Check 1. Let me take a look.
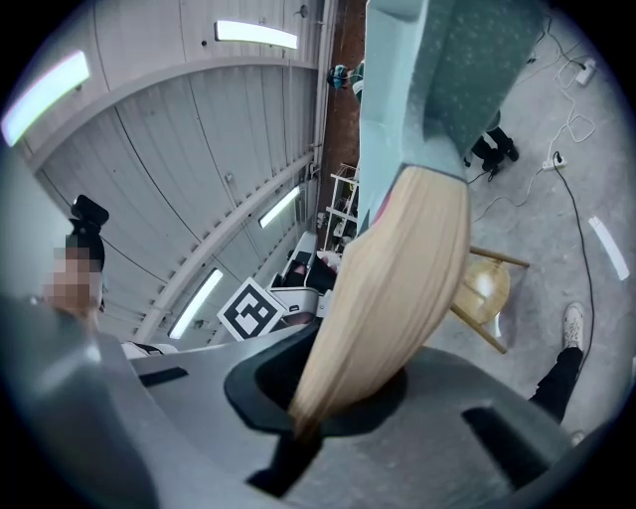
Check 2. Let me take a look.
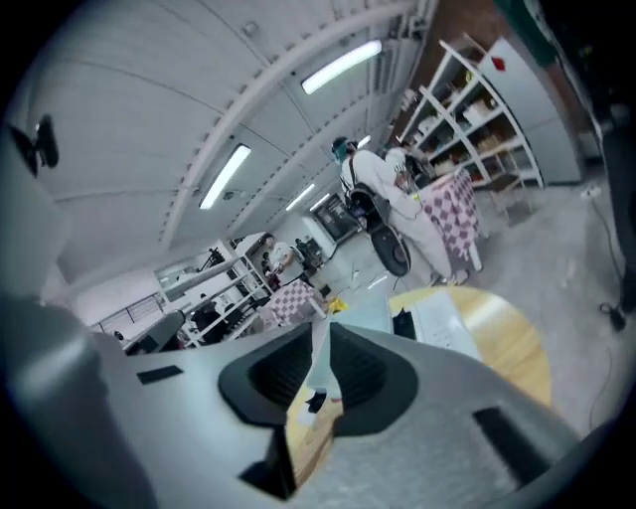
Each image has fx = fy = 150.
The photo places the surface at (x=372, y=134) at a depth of 395 cm.
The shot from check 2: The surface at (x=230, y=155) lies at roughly 154 cm from the camera.
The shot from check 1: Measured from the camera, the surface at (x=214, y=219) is 189 cm away.
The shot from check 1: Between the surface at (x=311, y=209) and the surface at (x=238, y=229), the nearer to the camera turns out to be the surface at (x=238, y=229).
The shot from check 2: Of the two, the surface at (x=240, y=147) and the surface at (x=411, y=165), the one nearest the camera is the surface at (x=240, y=147).
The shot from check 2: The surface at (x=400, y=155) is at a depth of 199 cm.
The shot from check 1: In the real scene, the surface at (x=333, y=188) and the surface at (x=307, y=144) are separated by 136 cm, point to point.
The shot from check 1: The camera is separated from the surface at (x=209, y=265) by 212 cm.
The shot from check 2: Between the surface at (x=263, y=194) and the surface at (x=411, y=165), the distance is 324 cm.
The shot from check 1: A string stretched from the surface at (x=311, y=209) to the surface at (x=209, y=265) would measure 333 cm.
